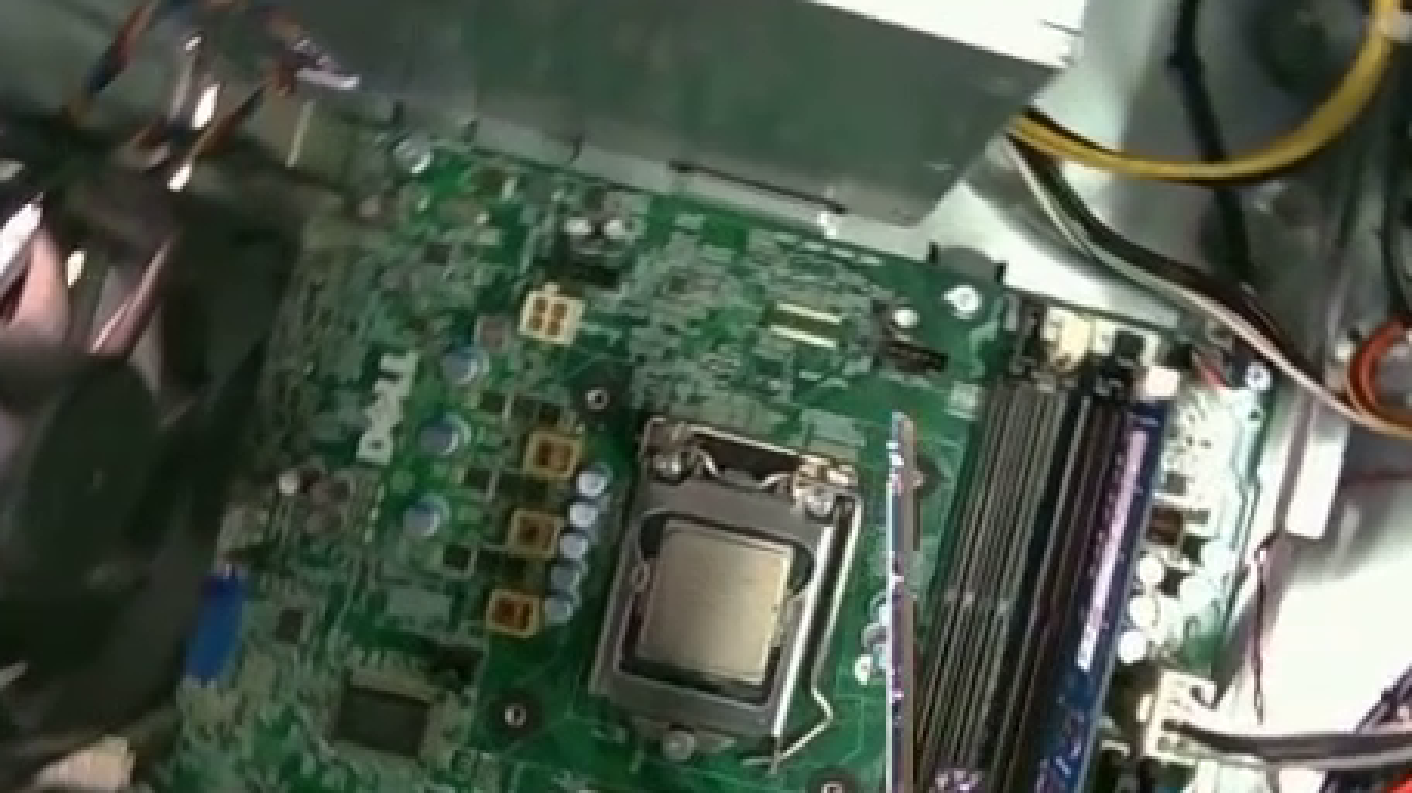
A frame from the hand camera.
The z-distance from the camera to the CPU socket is 280 mm.
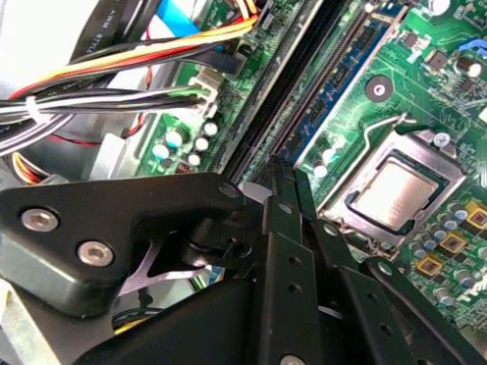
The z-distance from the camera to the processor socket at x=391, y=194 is 193 mm.
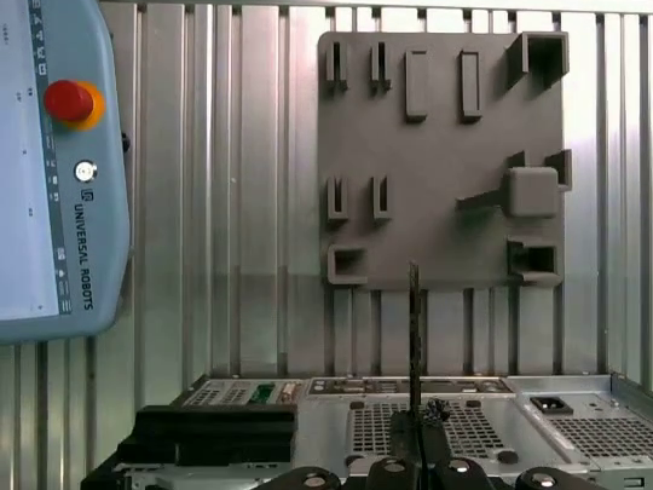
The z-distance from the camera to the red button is 338 mm.
